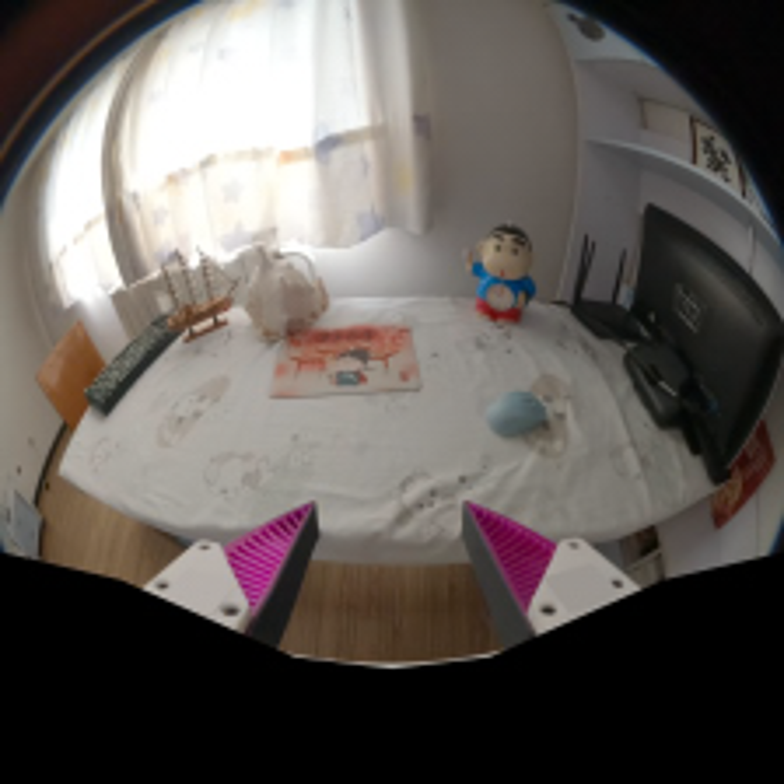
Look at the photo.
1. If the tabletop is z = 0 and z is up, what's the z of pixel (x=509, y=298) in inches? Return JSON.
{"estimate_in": 2.6}
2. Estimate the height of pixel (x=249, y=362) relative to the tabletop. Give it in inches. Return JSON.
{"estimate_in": 0.0}
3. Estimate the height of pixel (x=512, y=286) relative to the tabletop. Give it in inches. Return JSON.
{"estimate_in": 3.8}
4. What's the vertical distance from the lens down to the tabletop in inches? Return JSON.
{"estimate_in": 14.0}
